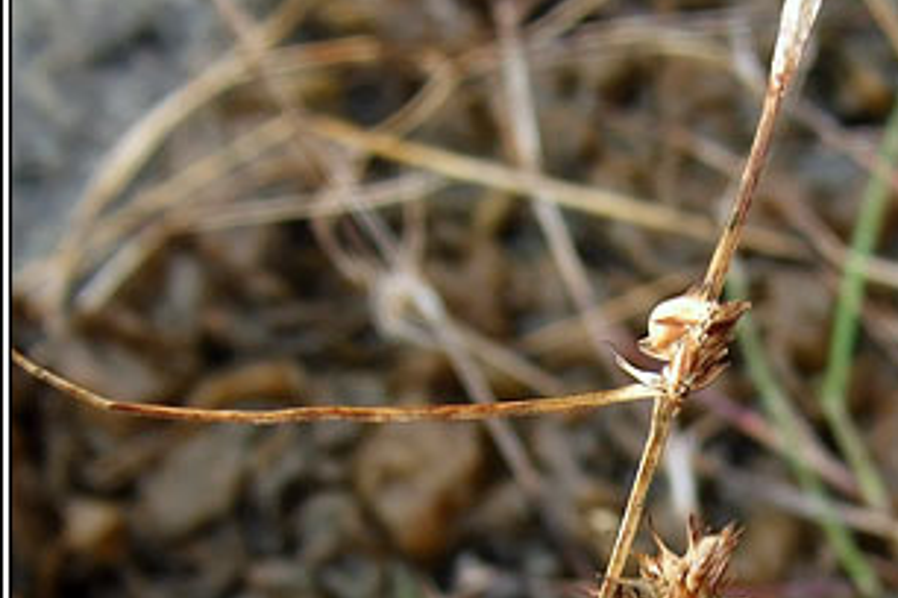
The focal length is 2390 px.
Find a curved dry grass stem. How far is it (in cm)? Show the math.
Location: (336, 408)
Edges: (13, 356), (652, 397)
Span in pixels = √((652 − 13)² + (397 − 356)²) = 640 px
True span ≈ 3.0 cm
Distance from the camera = focal length × true span / span in pixels = 2390 × 3.0 / 640 = 11.2 cm
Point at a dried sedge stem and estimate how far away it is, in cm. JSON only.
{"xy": [676, 382], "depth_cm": 10.8}
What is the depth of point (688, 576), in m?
0.110
